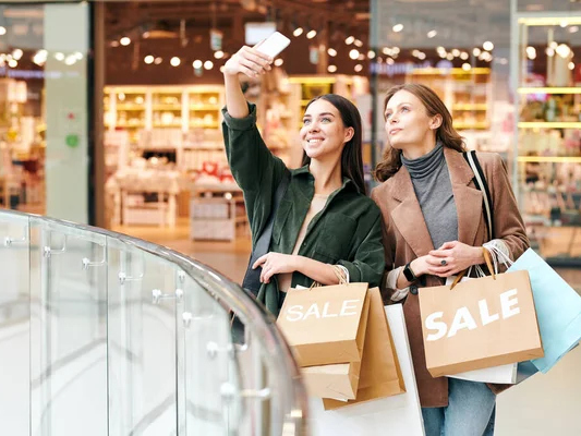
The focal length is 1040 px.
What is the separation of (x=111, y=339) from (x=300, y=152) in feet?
27.0

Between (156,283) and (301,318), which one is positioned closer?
(301,318)

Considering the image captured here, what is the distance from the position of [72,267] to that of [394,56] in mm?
4769

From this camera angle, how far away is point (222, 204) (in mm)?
13178

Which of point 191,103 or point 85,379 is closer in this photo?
point 85,379

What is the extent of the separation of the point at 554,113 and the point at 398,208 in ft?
26.6

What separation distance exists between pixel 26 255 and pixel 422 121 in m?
6.45

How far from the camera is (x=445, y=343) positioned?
2387 millimetres

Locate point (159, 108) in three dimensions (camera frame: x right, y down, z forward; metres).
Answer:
(-1.98, -1.66, 15.74)

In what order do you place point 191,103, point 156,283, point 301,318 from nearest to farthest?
1. point 301,318
2. point 156,283
3. point 191,103

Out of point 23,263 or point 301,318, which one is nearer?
point 301,318

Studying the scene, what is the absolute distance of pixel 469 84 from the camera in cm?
1036

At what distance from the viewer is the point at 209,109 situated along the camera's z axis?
602 inches

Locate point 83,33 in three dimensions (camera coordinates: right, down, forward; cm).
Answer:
(-229, -204, 1150)

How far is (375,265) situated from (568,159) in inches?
326

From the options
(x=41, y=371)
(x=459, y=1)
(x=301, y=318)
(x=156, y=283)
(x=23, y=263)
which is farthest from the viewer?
(x=459, y=1)

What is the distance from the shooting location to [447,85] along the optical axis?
1045 cm

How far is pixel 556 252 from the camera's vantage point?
34.4ft

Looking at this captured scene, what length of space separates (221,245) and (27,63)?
10.3 ft

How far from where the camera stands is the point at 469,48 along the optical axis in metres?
10.4

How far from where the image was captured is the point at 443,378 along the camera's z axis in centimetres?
256

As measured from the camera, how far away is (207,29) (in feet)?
46.5

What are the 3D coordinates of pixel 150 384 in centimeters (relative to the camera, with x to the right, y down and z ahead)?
(-53, 63, 394)
